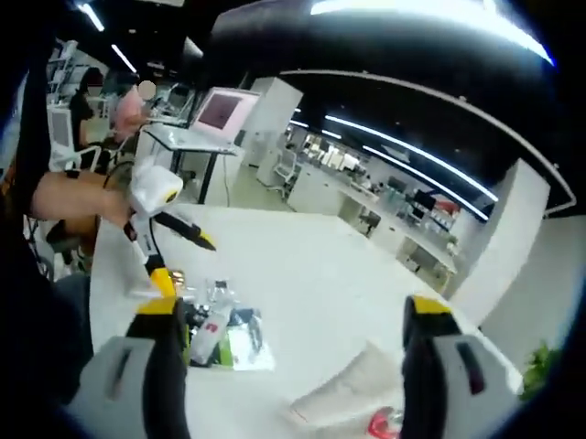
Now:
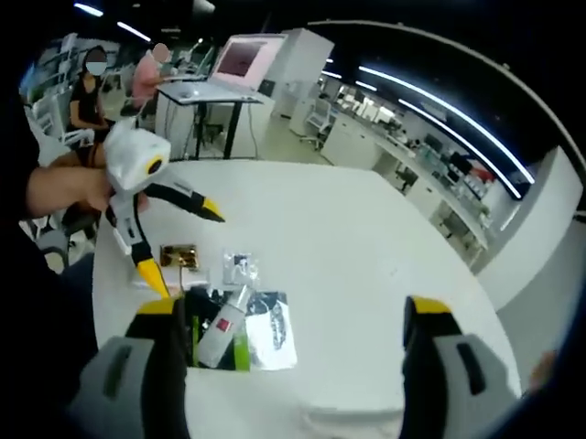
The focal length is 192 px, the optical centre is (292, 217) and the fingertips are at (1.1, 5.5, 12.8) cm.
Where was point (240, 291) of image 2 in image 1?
[224, 303]
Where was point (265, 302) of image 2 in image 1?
[243, 316]
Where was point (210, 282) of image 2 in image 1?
[196, 298]
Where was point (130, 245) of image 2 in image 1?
[147, 255]
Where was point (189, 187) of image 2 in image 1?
[190, 219]
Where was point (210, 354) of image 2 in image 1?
[200, 352]
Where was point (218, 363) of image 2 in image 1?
[207, 360]
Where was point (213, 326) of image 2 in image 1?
[202, 329]
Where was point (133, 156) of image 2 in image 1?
[155, 186]
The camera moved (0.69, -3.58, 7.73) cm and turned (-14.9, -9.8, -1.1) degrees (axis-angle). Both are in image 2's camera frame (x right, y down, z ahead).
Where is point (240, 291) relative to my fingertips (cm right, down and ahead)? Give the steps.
Match in image 1: (224, 303)
Lens distortion: too large to triangulate
Depth by eye ≈ 23.4 cm
Right of the camera ≈ -6.8 cm
Down from the camera ≈ 9.8 cm
Offset = (right, down, depth) - fingertips = (-6.8, 9.8, 23.4) - (1.1, 5.5, 12.8) = (-7.9, 4.3, 10.6) cm
Between the fingers? no
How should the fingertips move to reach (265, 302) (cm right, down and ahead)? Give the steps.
Match in image 1: (243, 316)
Lens distortion: too large to triangulate
Depth by eye ≈ 25.7 cm
Right of the camera ≈ -3.8 cm
Down from the camera ≈ 12.3 cm
Offset = (right, down, depth) - fingertips = (-3.8, 12.3, 25.7) - (1.1, 5.5, 12.8) = (-4.9, 6.8, 12.9) cm
Between the fingers? no
